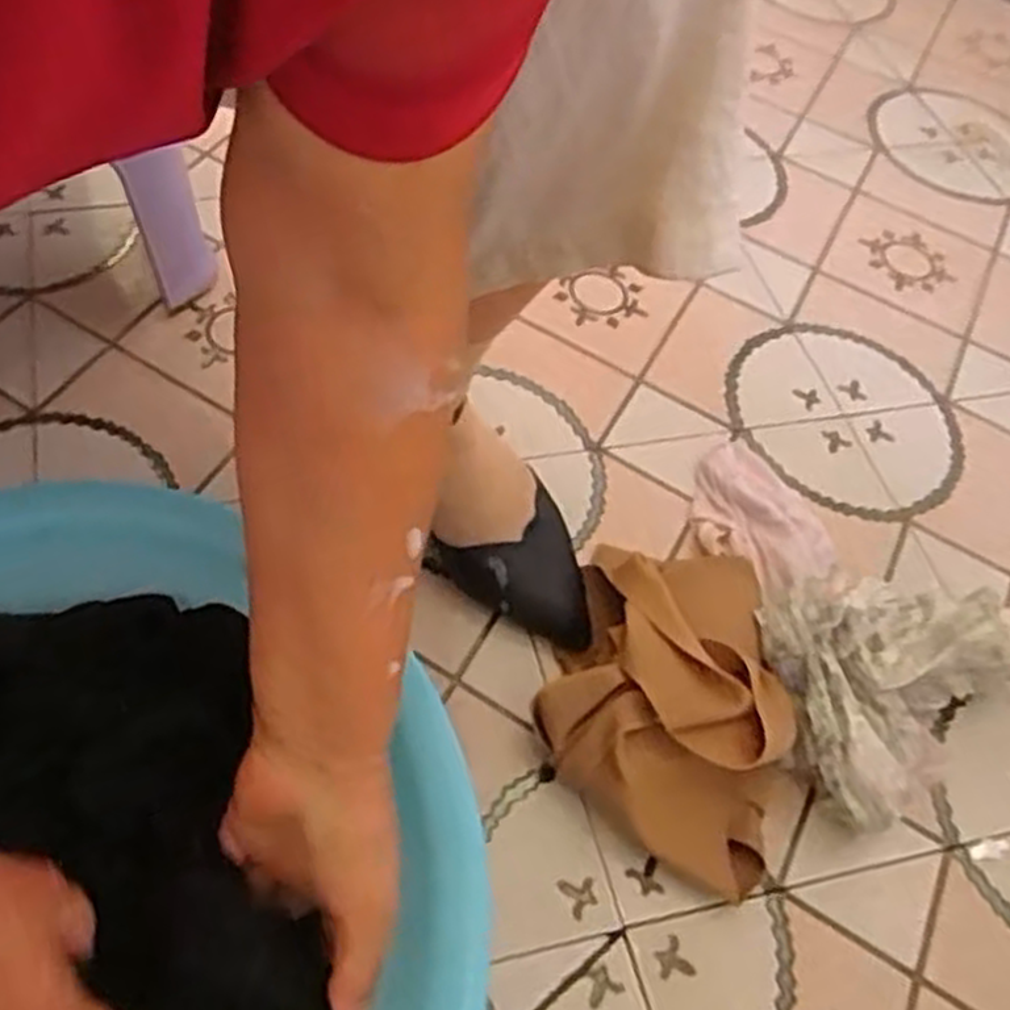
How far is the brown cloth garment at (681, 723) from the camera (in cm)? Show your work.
Opposite edges: (703, 551), (703, 893)
True span ≈ 20.2 cm
Span in pixels = 893 - 551 = 342 px
Focal length ≈ 1010 px
Distance from the camera = focal length · true span / span in pixels = 1010 · 20.2 / 342 = 59.7 cm
